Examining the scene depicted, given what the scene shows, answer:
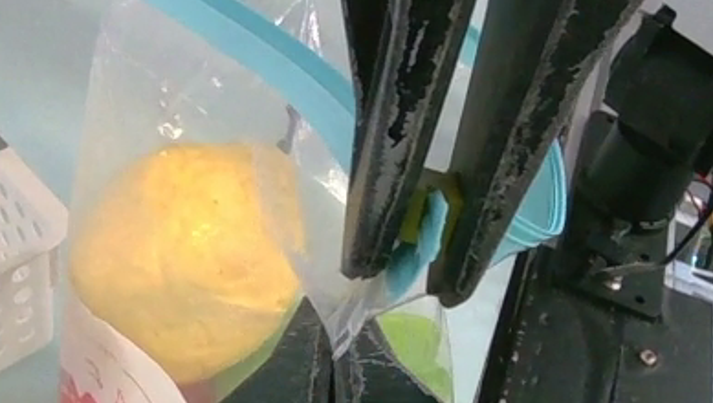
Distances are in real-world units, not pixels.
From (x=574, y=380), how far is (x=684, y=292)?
12.2cm

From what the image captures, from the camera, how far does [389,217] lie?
0.116 meters

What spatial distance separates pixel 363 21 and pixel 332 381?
0.204ft

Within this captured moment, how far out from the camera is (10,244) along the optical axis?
1.258 feet

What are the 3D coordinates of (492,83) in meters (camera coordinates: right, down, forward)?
(0.018, -0.016, 0.108)

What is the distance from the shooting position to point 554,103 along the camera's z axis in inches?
4.04

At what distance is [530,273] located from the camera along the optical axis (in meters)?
0.499

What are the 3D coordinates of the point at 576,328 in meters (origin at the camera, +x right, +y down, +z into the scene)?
(0.131, 0.076, 0.470)

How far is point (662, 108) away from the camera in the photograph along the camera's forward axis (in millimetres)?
463

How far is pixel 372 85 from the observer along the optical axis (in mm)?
124

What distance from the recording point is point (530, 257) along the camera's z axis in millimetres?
516

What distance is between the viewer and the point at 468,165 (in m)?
0.114

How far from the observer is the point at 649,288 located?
0.499 m

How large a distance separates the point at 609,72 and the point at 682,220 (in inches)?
5.37

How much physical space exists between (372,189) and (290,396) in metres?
0.034

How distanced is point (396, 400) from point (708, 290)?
481 millimetres

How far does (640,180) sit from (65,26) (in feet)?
1.372

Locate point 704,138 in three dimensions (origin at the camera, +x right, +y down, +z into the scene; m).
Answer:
(0.201, -0.036, 0.457)
